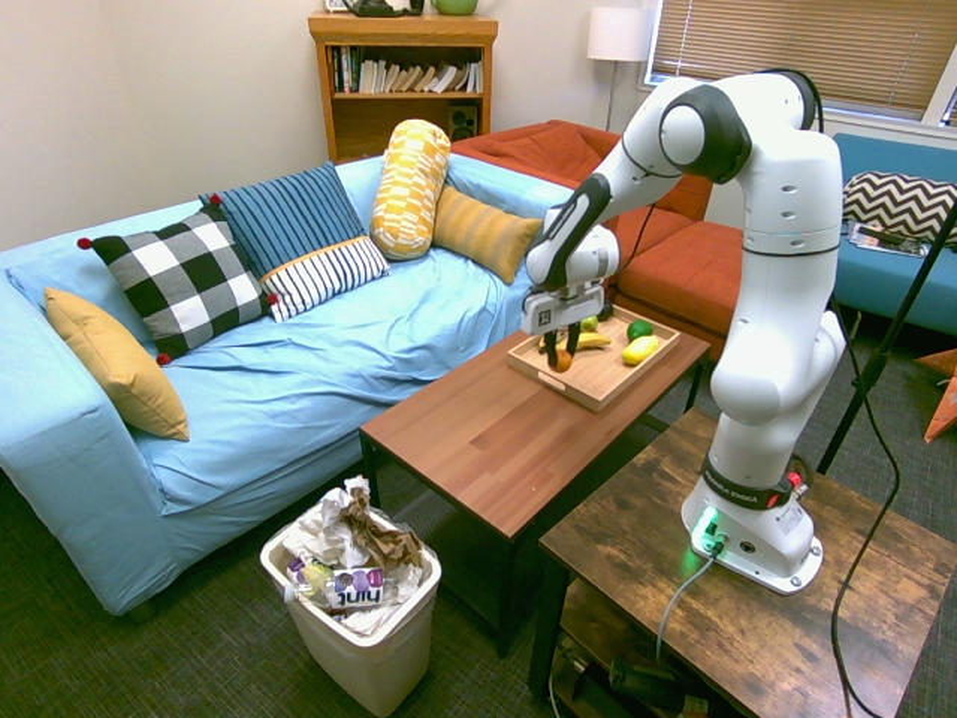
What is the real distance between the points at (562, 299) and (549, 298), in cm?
3.3
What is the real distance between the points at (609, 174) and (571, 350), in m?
0.486
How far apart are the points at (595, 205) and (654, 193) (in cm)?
8.9
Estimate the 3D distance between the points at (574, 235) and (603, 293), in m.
0.323
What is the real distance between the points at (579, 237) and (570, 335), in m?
0.362
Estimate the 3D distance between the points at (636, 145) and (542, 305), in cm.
40.6
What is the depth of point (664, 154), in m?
0.850
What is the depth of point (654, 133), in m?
0.838
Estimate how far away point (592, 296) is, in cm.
127.6
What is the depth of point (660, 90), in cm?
82.2
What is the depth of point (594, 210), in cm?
93.5
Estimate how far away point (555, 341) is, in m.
1.276
